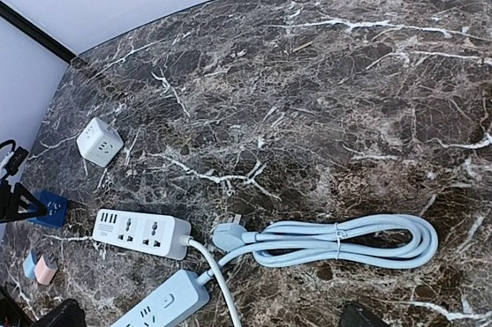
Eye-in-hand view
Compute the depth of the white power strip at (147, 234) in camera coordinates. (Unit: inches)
Estimated at 14.1 in.
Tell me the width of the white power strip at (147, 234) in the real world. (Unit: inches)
1.9 in
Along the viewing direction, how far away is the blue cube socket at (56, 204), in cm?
The blue cube socket at (56, 204) sits about 52.1 cm away.
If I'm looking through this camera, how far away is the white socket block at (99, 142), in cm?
Depth: 47.0 cm.
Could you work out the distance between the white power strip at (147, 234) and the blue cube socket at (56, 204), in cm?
Straight line: 27.2 cm.
